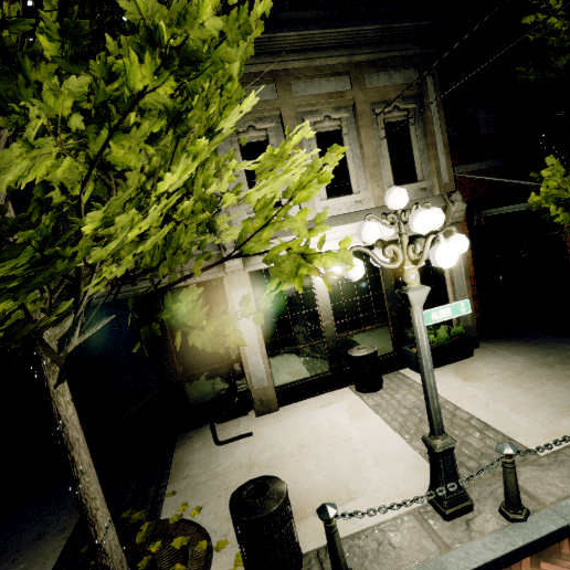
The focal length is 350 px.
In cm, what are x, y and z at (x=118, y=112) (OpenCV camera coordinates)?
(-94, -99, 206)

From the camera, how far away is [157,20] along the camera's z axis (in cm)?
184

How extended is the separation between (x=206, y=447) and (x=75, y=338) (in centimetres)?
430

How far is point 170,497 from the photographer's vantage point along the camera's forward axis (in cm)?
543

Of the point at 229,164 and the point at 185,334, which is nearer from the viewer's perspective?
the point at 229,164

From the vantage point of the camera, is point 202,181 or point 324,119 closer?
point 202,181

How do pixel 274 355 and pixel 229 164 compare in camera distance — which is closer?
pixel 229 164

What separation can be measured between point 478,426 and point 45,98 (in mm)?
6310

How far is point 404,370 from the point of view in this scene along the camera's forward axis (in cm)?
799

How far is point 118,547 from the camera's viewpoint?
13.0 feet

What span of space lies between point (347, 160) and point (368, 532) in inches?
258

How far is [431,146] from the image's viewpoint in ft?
25.4

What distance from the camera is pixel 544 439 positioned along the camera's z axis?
475 cm

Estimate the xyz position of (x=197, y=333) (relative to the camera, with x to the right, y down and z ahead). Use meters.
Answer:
(-0.63, 0.35, 2.61)

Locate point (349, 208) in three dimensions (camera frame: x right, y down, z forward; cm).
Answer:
(142, -168, 765)

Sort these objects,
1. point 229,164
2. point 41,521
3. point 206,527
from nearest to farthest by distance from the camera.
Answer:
point 229,164 < point 206,527 < point 41,521

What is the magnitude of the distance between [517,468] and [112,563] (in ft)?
15.9

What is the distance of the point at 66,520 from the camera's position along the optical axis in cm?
547

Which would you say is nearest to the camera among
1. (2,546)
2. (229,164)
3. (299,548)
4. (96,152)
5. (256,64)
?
(96,152)

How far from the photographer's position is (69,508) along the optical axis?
18.9 feet

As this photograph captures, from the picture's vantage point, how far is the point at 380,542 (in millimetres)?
3795

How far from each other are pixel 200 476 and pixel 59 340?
3800 millimetres

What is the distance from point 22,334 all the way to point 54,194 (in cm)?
81
